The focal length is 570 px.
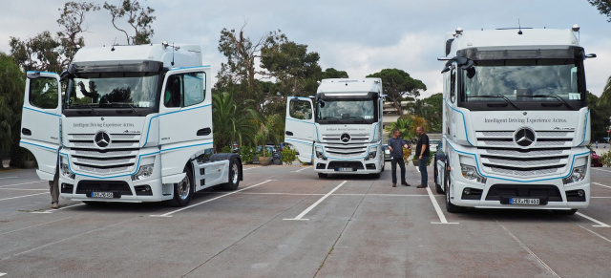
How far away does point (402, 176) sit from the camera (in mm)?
17609

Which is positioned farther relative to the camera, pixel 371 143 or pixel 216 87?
pixel 216 87

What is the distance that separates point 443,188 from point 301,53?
42860 millimetres

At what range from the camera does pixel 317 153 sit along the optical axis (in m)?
19.9

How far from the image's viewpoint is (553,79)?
32.2 ft

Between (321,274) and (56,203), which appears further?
(56,203)

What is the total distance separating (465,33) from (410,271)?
232 inches

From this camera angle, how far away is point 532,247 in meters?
7.71

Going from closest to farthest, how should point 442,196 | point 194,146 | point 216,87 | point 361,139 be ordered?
point 194,146
point 442,196
point 361,139
point 216,87

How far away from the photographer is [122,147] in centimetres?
1110

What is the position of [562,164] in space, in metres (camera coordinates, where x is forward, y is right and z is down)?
(9.66, 4.39, 0.44)

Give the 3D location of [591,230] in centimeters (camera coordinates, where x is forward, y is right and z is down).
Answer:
(917, 463, 149)

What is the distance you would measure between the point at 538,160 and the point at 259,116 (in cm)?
2573

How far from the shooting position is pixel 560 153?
965 cm

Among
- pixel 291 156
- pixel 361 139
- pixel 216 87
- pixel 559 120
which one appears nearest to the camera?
pixel 559 120

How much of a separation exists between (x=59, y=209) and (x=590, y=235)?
33.5ft

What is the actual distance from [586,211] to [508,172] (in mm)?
3046

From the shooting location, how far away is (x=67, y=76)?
11523 millimetres

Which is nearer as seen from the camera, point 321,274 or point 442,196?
point 321,274

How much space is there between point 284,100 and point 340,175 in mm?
28729

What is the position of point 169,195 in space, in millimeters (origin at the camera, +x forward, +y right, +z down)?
(11875, -2855, 1182)

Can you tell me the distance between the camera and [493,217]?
424 inches

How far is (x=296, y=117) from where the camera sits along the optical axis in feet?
65.6
